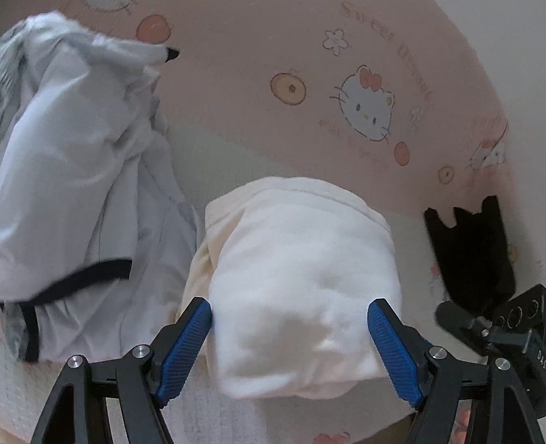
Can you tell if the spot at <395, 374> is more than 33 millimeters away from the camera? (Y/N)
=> Y
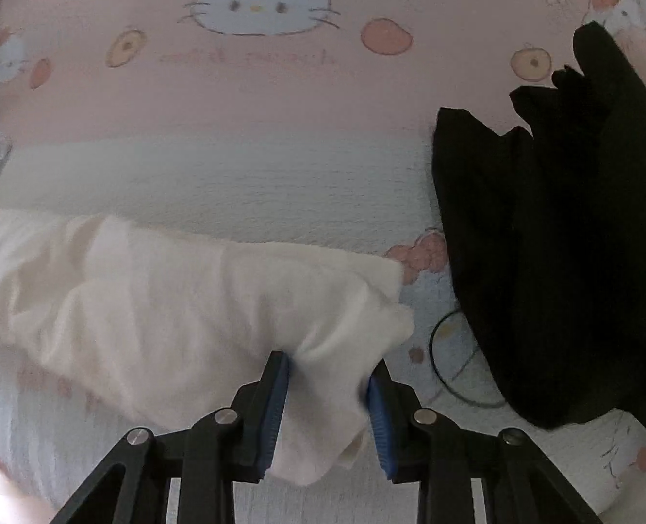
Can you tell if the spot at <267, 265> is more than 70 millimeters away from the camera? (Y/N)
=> Y
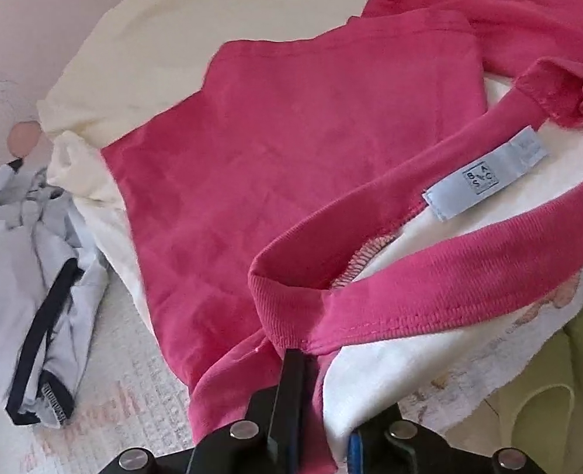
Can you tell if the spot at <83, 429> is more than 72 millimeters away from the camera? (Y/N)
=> Y
